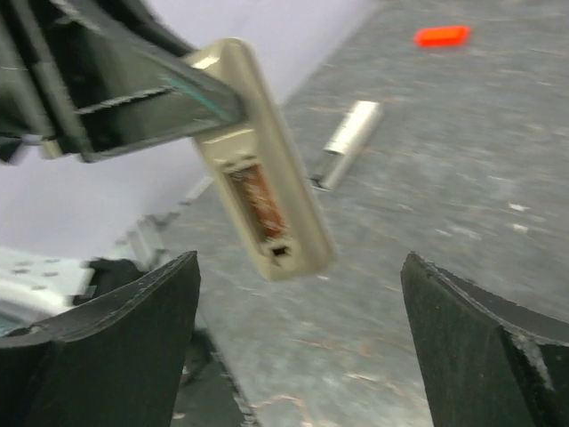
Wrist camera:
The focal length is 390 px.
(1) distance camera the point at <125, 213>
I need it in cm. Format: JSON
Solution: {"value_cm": 79.1}
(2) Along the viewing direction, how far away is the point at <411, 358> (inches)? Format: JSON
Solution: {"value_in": 14.1}
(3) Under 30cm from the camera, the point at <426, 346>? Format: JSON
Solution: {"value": true}
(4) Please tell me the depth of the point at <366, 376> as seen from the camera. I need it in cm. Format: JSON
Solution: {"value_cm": 37.2}
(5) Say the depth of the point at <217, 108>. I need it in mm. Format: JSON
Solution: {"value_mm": 180}
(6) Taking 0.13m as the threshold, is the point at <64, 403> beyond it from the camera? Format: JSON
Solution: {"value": false}
